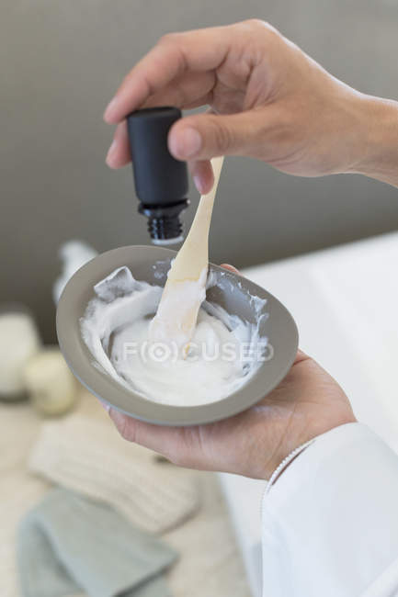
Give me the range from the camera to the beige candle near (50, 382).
The beige candle near (50, 382) sits about 85.4 cm away.
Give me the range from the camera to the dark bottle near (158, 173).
The dark bottle near (158, 173) sits about 45.3 cm away.
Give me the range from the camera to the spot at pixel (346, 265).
The spot at pixel (346, 265) sits about 86.0 cm away.
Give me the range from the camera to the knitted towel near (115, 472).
The knitted towel near (115, 472) sits about 78.4 cm away.
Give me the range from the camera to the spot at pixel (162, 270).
The spot at pixel (162, 270) sits about 55.0 cm away.
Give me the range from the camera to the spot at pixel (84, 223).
The spot at pixel (84, 223) sits about 89.5 cm away.
